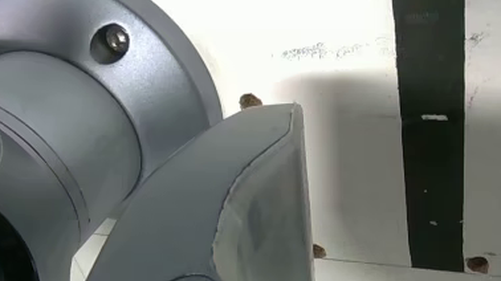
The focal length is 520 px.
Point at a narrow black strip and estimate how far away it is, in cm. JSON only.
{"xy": [428, 77], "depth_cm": 15.8}
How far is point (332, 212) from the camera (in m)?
0.201
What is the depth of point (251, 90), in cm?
18.0
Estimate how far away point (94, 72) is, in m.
0.173
